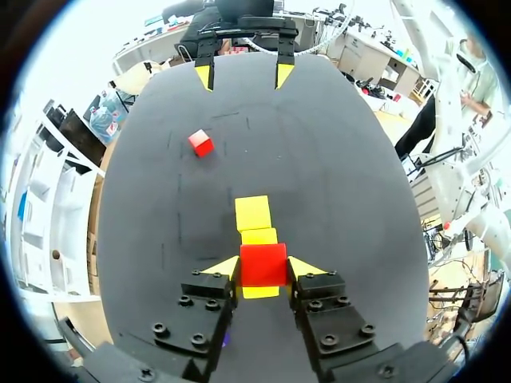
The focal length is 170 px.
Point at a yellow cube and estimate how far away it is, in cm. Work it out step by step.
Pixel: (252, 209)
Edges: (236, 215), (269, 211)
Apparent span = √((269 − 236)² + (215 − 211)²) = 33 px
Real span ≈ 3.0 cm
Distance = focal length × real span / apparent span = 170 × 3.0 / 33 = 15.5 cm
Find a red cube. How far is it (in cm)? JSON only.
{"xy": [263, 261], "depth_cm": 10.5}
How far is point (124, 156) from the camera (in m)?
0.277
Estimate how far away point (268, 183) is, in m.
0.261
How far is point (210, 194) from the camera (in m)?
0.252
